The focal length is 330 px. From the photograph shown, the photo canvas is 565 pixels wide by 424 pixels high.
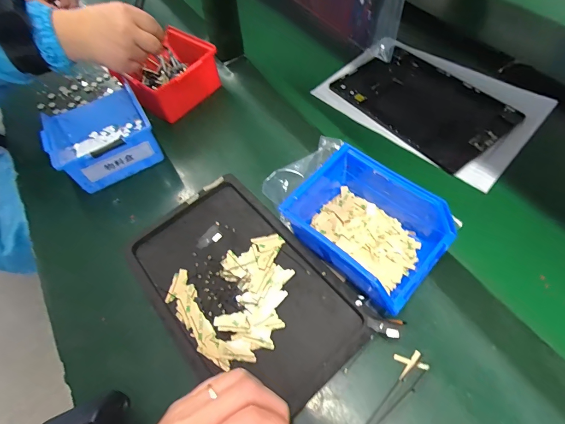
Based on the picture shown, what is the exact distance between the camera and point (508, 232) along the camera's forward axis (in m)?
0.383

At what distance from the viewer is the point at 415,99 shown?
0.505 meters

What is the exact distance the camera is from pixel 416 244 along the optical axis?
0.355 metres

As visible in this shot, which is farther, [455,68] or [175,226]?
[455,68]

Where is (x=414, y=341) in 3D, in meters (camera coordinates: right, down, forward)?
(0.124, 0.122, 0.314)

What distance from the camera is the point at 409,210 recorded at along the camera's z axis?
34.8 cm

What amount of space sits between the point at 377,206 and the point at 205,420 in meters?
0.270

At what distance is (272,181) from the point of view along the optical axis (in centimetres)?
38.2

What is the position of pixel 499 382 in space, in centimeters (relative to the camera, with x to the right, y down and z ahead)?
(19.0, 14.9, 29.2)

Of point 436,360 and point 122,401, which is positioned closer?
point 122,401

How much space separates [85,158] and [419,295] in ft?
1.405

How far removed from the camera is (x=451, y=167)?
1.420ft

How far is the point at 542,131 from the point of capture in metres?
0.451

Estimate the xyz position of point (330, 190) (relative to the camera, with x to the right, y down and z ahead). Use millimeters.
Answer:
(55, -24, 380)

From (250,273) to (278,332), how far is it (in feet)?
0.220

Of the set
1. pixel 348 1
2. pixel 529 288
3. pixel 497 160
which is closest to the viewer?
pixel 348 1

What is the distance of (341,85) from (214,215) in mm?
308

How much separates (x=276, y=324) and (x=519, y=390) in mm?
218

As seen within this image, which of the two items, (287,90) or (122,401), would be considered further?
(287,90)

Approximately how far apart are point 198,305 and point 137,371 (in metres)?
0.093

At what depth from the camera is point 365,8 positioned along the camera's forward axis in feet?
0.945

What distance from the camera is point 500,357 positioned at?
303 millimetres

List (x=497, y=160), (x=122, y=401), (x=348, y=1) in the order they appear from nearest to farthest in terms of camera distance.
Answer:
1. (x=122, y=401)
2. (x=348, y=1)
3. (x=497, y=160)
